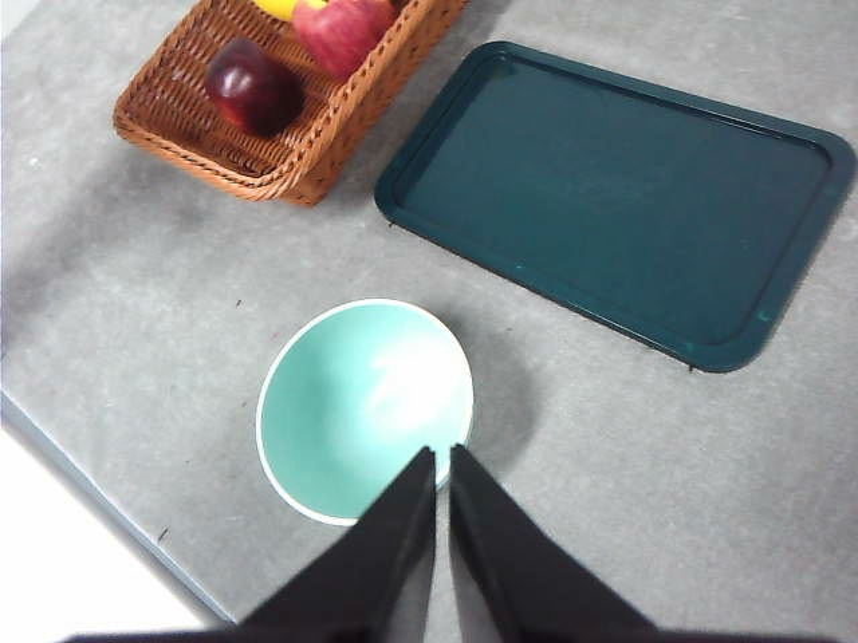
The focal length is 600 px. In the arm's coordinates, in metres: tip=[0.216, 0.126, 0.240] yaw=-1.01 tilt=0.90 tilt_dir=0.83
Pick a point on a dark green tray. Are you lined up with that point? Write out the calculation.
Dark green tray: pixel (630, 200)
Going straight down, the gripper lands at: (571, 569)
Offset right in the picture ≈ 0.056 m
Offset up in the picture ≈ 0.212 m
Picture right, in the arm's axes = (cos(yaw), sin(yaw)) = (cos(-1.01), sin(-1.01)) = (0.532, -0.847)
Picture up, in the arm's axes = (-sin(yaw), cos(yaw)) = (0.847, 0.532)
Move = offset right × picture right + offset up × picture up = 0.056 × (0.532, -0.847) + 0.212 × (0.847, 0.532) = (0.209, 0.065) m
Goal = tip + move = (0.216, 0.126) + (0.209, 0.065) = (0.425, 0.191) m
Distance to move = √(0.209² + 0.065²) = 0.219 m
Lined up (within 0.02 m)? 0.219 ≥ 0.02, so no
